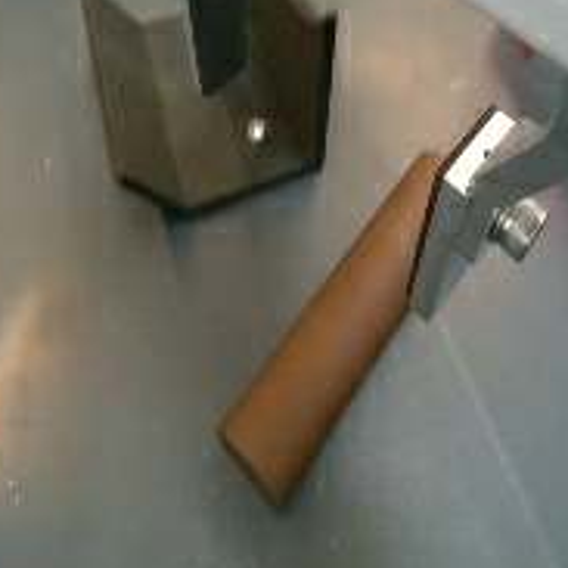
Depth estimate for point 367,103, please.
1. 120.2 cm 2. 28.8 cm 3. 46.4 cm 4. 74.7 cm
2

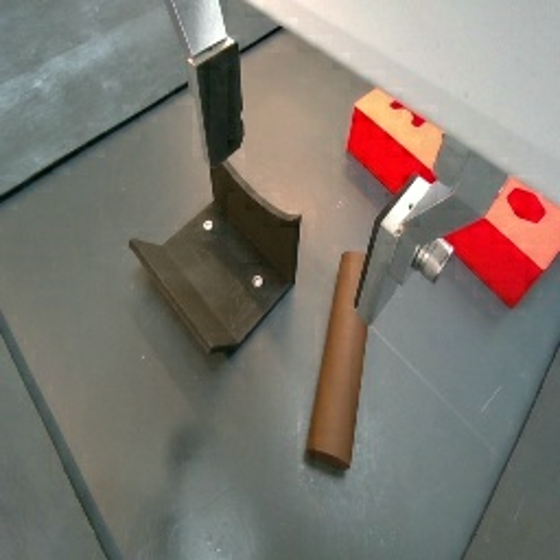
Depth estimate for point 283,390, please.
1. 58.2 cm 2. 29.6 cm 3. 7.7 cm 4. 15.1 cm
2

